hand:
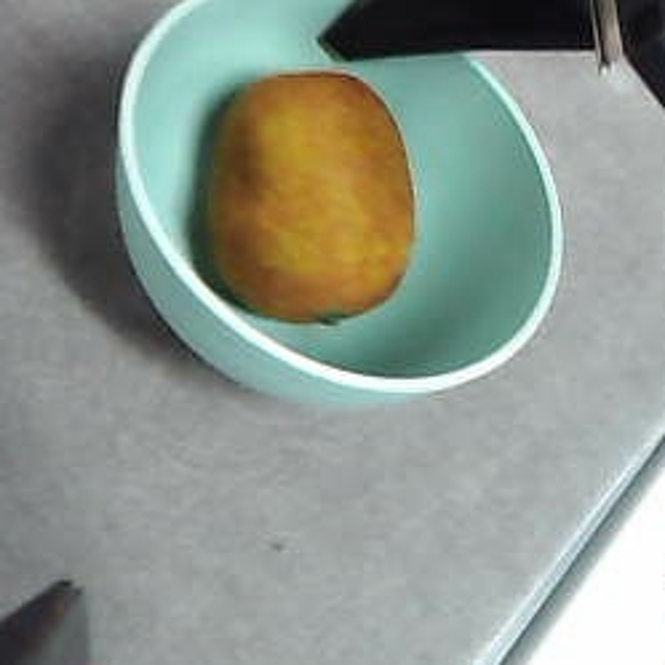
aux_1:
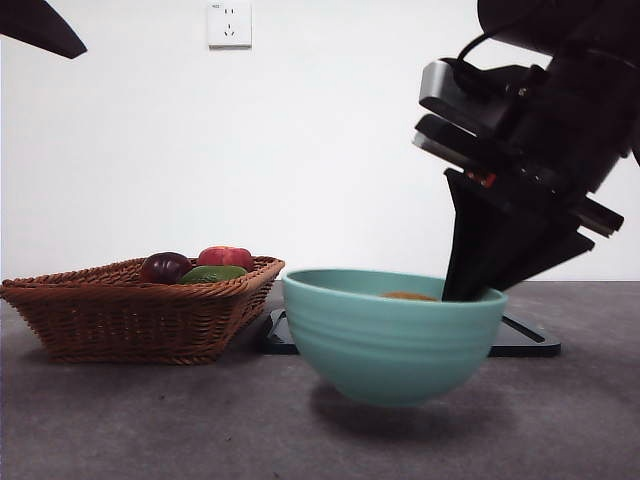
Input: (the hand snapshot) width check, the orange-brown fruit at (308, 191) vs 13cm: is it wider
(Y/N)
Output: N
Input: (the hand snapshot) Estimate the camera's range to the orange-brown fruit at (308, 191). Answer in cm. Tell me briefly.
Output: From where the picture was taken, the orange-brown fruit at (308, 191) is about 32.1cm away.
